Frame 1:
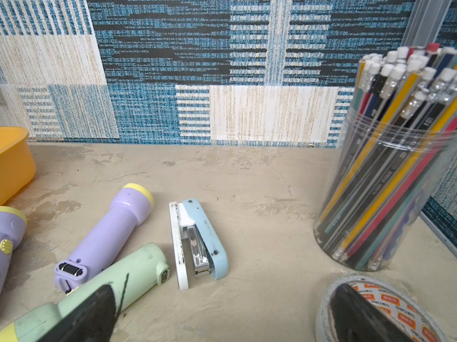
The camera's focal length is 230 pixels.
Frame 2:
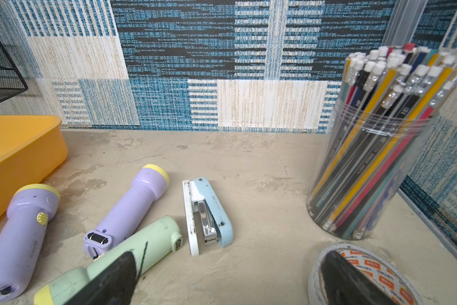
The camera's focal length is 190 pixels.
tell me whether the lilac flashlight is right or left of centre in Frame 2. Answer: left
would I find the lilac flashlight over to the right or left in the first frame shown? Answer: left
